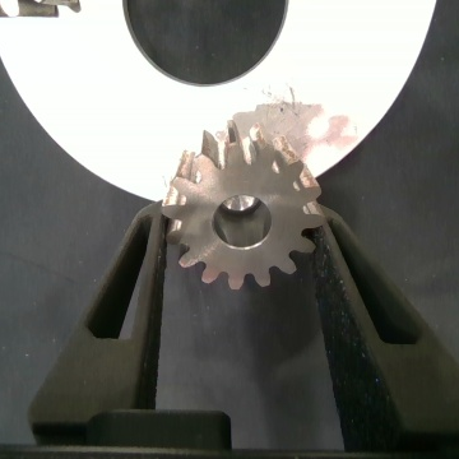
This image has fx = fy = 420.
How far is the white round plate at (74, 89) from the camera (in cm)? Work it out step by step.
Actual size ≈ 12.4 cm
Opposite edges: (23, 100), (394, 100)
Size in the image = 394 − 23 = 371 px
Distance = focal length × actual size ÷ size in the image = 420 × 12.4 ÷ 371 = 14.0 cm
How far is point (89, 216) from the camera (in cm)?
16.8
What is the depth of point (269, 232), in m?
0.110
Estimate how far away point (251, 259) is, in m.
0.113
